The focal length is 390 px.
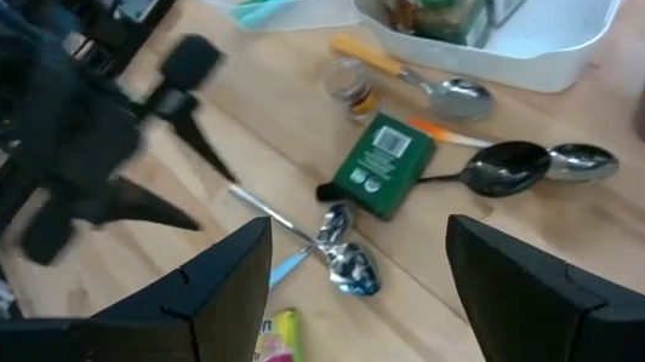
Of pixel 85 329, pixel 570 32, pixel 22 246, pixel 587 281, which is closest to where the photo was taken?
pixel 85 329

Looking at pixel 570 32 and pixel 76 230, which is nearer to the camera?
pixel 76 230

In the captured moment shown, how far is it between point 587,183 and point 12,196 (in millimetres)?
708

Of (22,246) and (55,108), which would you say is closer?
(55,108)

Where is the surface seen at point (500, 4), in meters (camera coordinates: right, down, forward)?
(0.149, -0.148, 0.321)

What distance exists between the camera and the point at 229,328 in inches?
2.94

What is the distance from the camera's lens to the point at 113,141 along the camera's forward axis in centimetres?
22.3

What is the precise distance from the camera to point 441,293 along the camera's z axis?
1.047 feet

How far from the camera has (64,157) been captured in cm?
21.6

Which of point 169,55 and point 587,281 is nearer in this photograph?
point 587,281

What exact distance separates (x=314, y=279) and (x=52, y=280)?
0.373 m

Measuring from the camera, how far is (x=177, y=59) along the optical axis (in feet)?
0.861

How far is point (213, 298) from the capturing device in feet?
0.220

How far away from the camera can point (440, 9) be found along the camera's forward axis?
0.920 feet

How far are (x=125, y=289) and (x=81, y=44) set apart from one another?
1.295 ft

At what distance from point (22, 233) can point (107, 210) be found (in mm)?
52

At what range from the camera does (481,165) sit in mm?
314

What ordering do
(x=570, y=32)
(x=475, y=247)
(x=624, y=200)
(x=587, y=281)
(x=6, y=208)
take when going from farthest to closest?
(x=6, y=208) > (x=570, y=32) > (x=624, y=200) > (x=475, y=247) > (x=587, y=281)

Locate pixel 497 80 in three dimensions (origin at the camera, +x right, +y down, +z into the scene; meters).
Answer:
(0.154, -0.088, 0.340)

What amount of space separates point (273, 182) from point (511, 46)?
0.261 m

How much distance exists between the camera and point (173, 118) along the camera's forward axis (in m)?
0.276

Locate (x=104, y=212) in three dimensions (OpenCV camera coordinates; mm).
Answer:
(-148, 21, 271)

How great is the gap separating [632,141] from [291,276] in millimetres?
304
